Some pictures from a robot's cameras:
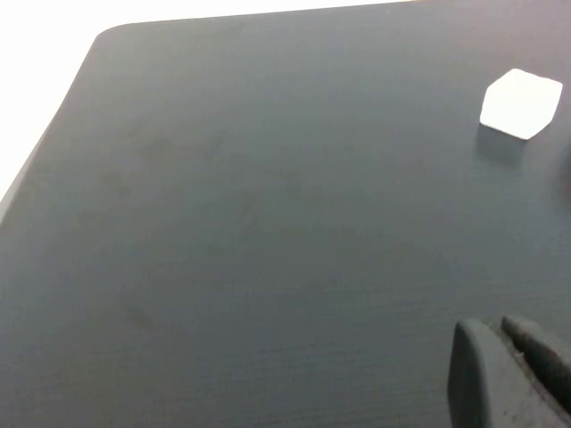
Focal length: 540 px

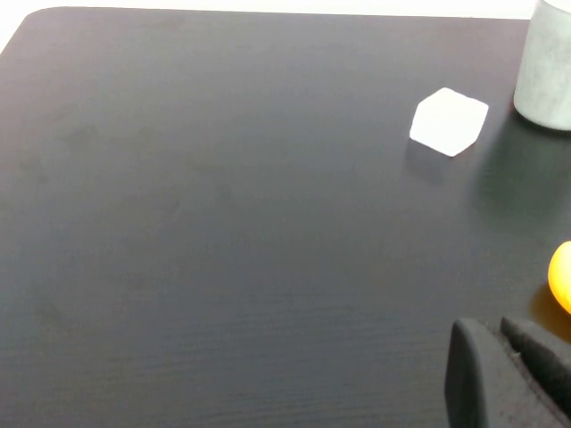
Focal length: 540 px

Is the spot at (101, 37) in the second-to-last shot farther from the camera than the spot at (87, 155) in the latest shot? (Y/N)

Y

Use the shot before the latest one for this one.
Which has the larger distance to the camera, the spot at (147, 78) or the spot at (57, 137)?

the spot at (147, 78)

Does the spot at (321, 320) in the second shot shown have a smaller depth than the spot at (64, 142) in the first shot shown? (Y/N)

Y

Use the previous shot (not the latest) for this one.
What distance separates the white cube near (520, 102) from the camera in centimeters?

approx. 34.9 cm

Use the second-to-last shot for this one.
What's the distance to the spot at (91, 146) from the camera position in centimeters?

approx. 38.8 cm

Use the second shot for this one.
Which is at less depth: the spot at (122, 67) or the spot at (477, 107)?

the spot at (477, 107)

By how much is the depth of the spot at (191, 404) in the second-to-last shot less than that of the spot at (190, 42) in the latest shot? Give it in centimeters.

27.4 cm

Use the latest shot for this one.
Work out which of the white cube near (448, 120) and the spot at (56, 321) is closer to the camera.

the spot at (56, 321)

